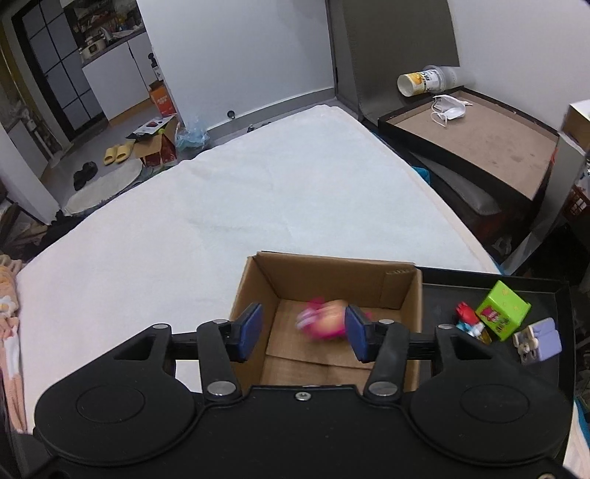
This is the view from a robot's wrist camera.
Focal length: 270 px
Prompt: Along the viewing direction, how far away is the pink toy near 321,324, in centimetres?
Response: It's about 24.4 centimetres away.

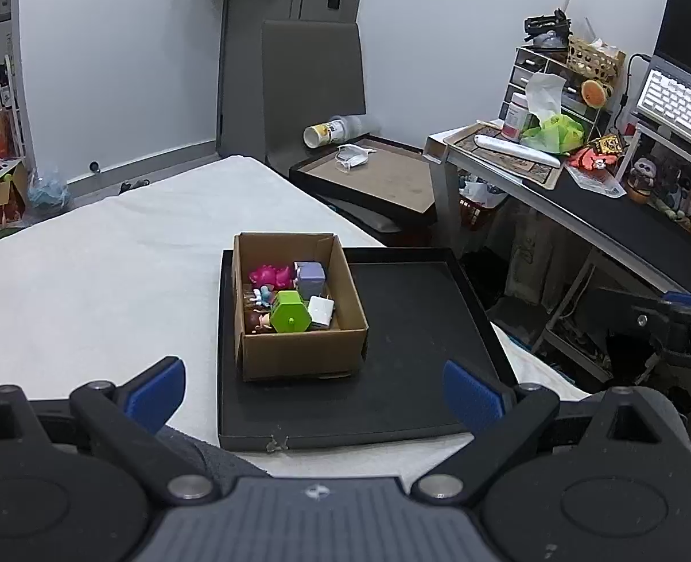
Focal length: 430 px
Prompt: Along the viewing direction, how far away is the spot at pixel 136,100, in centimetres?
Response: It's about 151.7 centimetres away.

